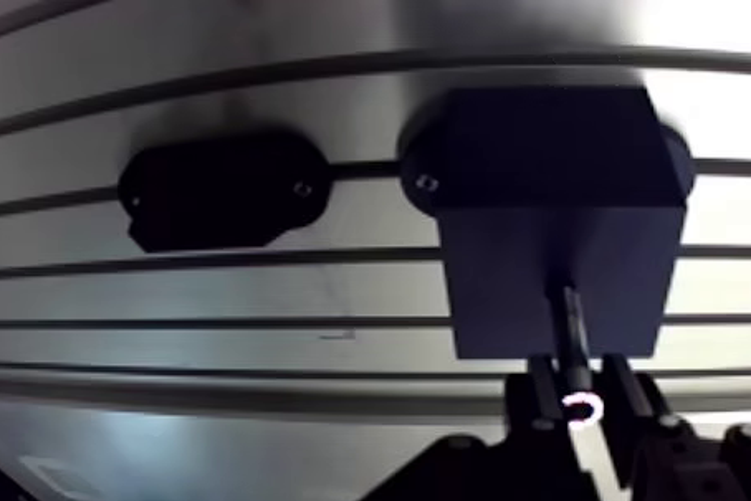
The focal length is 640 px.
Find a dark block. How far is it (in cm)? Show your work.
Location: (548, 169)
Opposite edges: (439, 223), (682, 223)
Size in pixels = 682 - 439 = 243 px
Physical size ≈ 7.3 cm
Distance from the camera = focal length * physical size / size in pixels = 640 * 7.3 / 243 = 19.2 cm
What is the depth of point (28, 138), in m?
0.243
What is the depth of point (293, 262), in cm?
30.5
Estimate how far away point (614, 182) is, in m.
0.185
